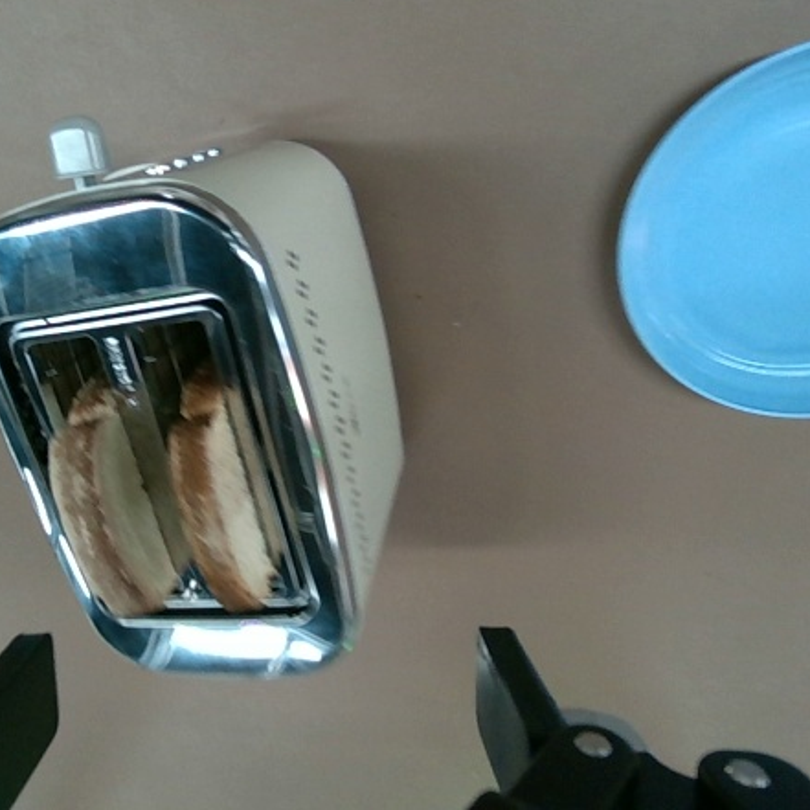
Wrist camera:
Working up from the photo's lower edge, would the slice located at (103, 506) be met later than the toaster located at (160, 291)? no
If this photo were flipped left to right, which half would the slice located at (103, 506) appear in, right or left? right
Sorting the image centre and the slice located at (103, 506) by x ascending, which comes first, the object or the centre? the object
